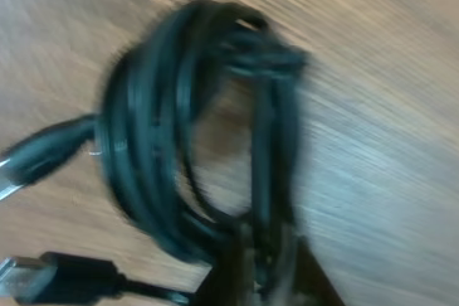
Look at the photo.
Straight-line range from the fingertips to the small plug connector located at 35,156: 0.096 m.
